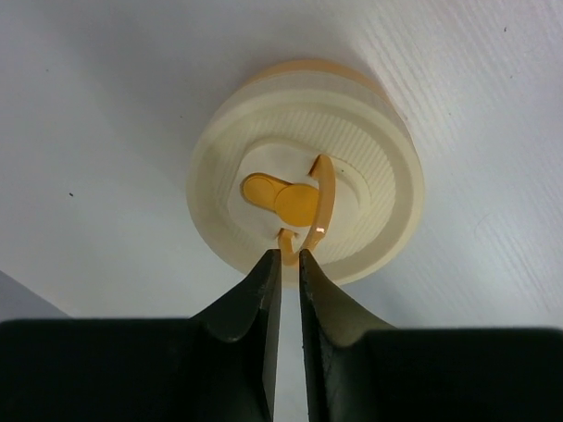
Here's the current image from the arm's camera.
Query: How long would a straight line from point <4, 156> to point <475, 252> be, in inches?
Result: 13.7in
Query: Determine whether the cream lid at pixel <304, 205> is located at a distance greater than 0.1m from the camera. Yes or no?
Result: yes
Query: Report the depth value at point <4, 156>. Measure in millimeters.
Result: 259mm
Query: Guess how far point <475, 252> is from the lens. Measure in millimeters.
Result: 260mm
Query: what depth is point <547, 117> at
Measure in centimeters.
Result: 20.2cm
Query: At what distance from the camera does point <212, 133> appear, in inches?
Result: 6.6in
